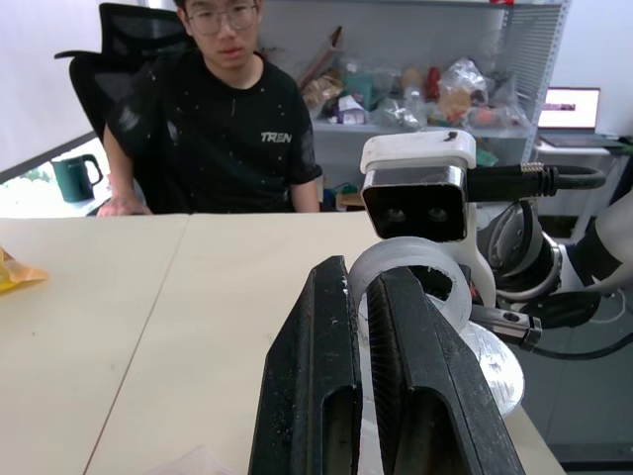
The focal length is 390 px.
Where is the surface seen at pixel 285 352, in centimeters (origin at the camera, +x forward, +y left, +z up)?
(6.8, 0.5, -2.0)

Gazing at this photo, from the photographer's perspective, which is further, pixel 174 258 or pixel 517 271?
pixel 174 258

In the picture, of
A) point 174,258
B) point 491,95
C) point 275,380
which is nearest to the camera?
point 275,380

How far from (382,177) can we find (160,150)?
3.029 feet

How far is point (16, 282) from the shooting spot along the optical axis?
0.478 metres

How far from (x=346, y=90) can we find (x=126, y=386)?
57.45 inches

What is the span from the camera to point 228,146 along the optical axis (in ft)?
3.106

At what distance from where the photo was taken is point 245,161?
3.204 feet

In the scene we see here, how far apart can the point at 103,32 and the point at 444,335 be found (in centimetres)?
120.2

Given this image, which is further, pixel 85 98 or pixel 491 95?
pixel 491 95

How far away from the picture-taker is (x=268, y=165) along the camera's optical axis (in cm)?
100.1

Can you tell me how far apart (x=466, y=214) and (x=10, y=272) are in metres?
0.543

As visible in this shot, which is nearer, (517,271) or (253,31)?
(517,271)

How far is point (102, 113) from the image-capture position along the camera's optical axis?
989mm

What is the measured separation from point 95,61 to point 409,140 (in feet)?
3.595

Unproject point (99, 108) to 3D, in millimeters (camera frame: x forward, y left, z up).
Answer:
(983, 553, 338)

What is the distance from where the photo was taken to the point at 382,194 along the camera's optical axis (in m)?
0.159

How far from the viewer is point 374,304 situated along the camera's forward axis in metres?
0.082

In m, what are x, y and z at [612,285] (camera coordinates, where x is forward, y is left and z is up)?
(0.315, -0.243, -0.037)

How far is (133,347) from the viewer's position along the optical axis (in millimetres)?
411

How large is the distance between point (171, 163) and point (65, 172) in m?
0.664

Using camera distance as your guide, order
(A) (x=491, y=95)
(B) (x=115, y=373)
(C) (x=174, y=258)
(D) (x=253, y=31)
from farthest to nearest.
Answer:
(A) (x=491, y=95), (D) (x=253, y=31), (C) (x=174, y=258), (B) (x=115, y=373)

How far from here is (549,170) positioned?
150 mm
